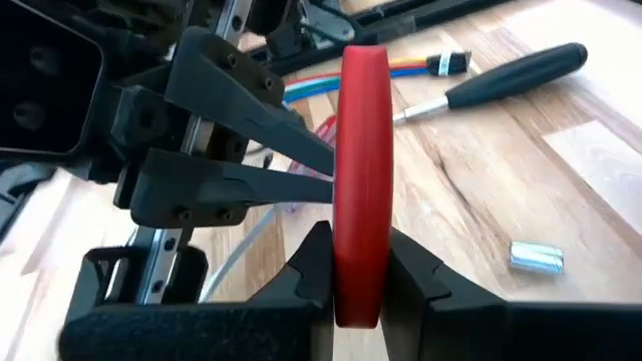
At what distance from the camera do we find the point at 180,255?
161 mm

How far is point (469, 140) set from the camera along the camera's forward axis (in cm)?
27.2

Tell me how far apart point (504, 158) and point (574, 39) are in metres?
0.18

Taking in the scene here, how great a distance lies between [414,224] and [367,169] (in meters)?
0.17

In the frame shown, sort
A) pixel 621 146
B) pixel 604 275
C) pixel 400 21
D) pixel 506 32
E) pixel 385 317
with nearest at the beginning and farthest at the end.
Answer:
pixel 385 317
pixel 604 275
pixel 621 146
pixel 506 32
pixel 400 21

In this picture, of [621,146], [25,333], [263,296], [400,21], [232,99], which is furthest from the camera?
[400,21]

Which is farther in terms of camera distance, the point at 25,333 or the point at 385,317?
the point at 25,333

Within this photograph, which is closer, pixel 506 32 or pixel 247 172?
pixel 247 172

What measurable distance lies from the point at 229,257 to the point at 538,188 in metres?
0.23

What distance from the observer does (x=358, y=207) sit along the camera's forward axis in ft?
0.24

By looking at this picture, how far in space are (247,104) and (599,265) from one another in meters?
0.21

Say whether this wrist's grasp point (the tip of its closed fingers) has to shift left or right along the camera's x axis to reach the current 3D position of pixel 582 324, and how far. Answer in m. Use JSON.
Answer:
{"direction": "right", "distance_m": 0.017}

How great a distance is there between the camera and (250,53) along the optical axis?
1.473 ft

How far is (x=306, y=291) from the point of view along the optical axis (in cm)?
6.3

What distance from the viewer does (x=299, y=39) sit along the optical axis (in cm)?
41.1

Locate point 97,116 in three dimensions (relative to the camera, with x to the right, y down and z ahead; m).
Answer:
(-0.084, -0.025, 0.119)

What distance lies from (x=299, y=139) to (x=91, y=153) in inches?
3.14

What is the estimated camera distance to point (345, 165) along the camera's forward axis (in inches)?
2.96

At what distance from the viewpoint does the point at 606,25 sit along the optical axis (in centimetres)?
32.2

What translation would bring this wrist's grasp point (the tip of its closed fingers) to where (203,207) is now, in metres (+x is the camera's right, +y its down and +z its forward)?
(-0.060, -0.009, 0.022)

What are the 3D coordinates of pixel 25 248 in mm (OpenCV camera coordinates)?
(-310, 67, 334)

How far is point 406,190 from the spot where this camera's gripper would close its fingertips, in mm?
157

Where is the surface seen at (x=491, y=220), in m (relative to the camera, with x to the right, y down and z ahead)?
(0.113, 0.025, 0.221)

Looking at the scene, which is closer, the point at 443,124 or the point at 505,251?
the point at 505,251

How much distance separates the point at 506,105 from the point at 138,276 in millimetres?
303

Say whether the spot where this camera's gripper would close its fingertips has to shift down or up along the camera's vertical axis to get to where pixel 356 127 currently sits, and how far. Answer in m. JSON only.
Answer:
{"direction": "up", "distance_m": 0.031}

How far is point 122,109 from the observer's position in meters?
0.12
